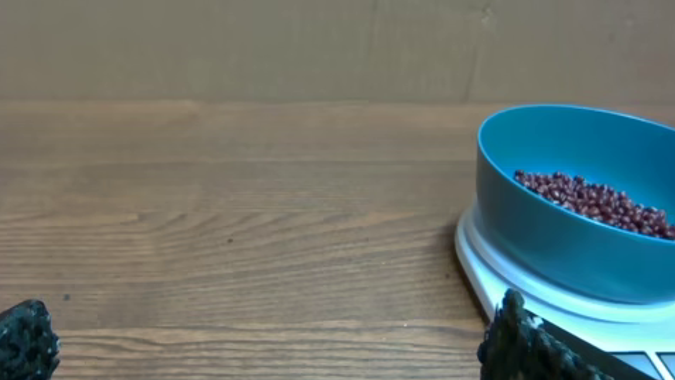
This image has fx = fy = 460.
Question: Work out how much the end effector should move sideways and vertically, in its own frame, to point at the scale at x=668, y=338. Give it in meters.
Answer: right by 0.233 / down by 0.141

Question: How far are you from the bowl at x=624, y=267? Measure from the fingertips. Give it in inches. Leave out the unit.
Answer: 9.3

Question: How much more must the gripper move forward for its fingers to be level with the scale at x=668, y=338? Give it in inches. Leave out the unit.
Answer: 5.1

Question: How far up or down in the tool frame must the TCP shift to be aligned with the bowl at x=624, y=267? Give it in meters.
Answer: down by 0.083

